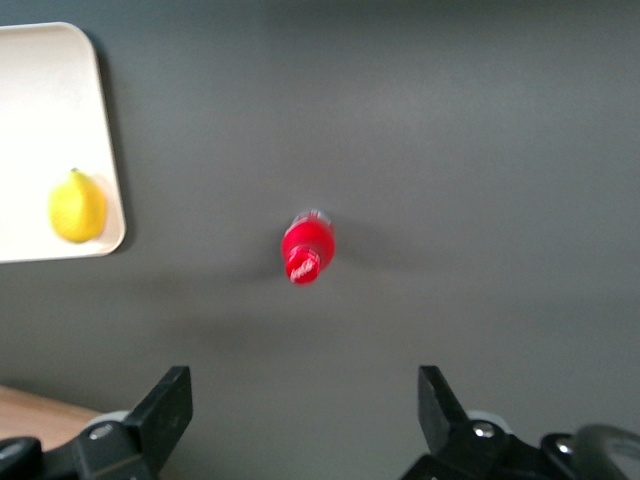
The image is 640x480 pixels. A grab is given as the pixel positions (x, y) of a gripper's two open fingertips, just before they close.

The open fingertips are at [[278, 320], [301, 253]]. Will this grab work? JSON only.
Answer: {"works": false, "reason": "finger_hits_object"}

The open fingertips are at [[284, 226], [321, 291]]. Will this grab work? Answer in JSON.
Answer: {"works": true}

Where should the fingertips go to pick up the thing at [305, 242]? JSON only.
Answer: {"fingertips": [[287, 222], [325, 291]]}

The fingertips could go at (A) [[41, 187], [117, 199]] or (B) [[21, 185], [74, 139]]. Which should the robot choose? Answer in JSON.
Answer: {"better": "A", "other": "misses"}

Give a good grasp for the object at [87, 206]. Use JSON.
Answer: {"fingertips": [[57, 174], [95, 244]]}

